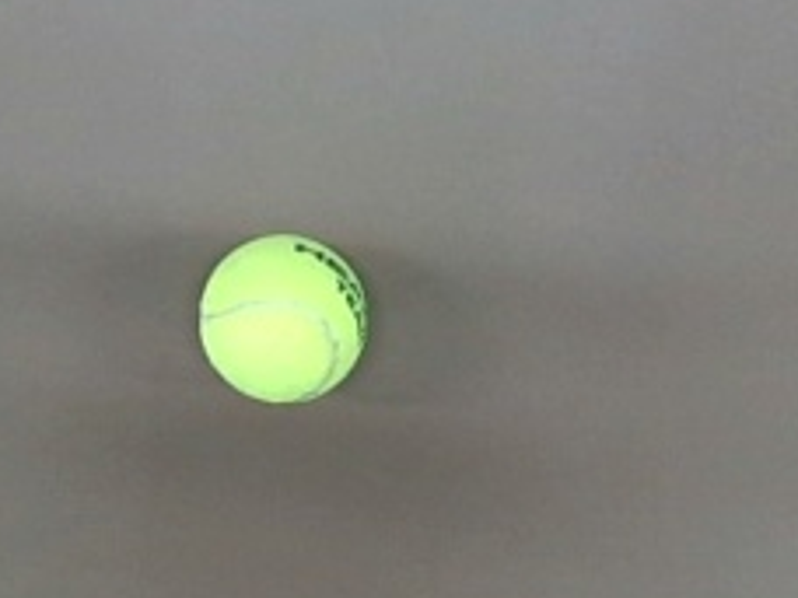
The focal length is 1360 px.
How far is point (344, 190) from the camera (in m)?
0.562
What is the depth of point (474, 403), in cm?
57.6
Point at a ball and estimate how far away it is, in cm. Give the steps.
Position in the image: (285, 299)
Endpoints: (201, 318), (365, 318)
Size in the image = 365 - 201 = 164 px
True size ≈ 6.2 cm
Distance from the camera = focal length * true size / size in the image = 1360 * 6.2 / 164 = 51.4 cm
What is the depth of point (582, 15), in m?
0.549
